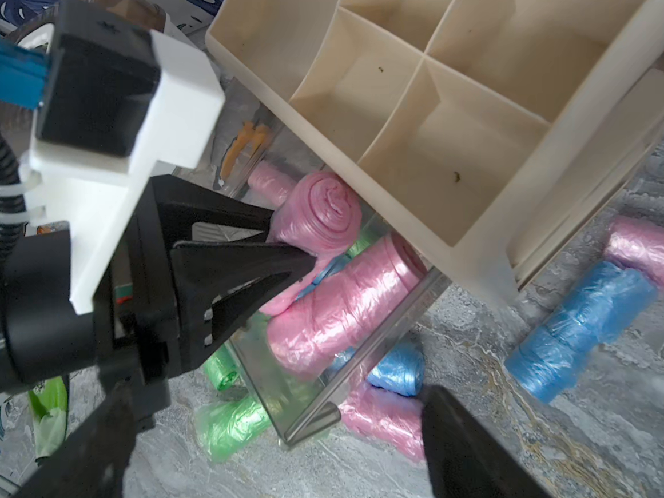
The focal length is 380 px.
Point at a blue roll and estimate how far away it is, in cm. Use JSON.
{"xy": [612, 293], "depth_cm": 27.7}
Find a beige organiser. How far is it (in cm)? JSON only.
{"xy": [475, 16], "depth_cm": 15.6}
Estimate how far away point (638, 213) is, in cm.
31.1
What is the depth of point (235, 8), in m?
0.250
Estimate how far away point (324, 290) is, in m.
0.230
